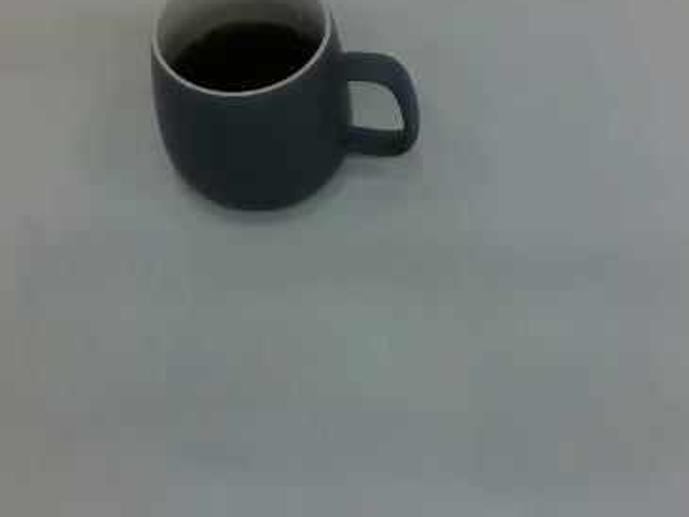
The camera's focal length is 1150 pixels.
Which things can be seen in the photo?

A mug with dark liquid in it can be seen on a plain pale surface.

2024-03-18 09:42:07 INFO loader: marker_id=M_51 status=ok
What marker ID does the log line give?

The log line gives the marker ID M_51.

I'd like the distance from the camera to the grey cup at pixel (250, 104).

46.1 cm

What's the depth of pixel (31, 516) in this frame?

43.6 cm

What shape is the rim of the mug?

The rim of the mug is round.

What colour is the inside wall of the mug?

The inside wall of the mug is white.

